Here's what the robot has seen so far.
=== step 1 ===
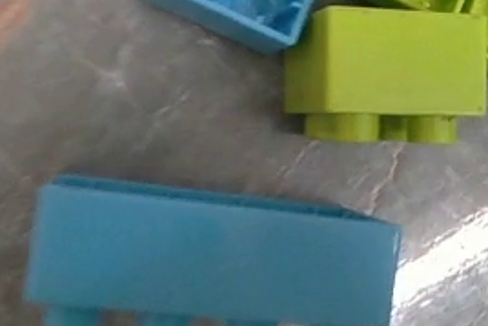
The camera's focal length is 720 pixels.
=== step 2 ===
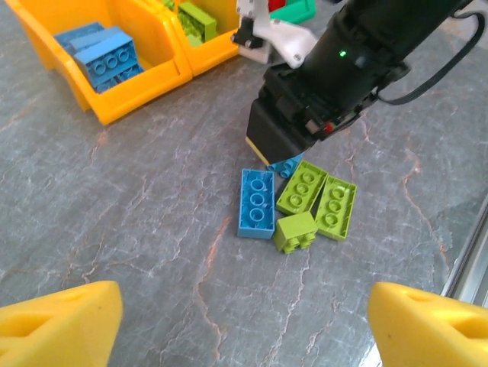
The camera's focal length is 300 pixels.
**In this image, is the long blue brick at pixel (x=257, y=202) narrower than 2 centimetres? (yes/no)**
no

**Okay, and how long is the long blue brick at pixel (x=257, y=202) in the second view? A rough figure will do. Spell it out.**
seven centimetres

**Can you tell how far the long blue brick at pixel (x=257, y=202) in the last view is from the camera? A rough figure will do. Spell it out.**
twenty-nine centimetres

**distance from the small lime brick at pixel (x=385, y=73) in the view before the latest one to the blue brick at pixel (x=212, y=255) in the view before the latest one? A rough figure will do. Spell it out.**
four centimetres

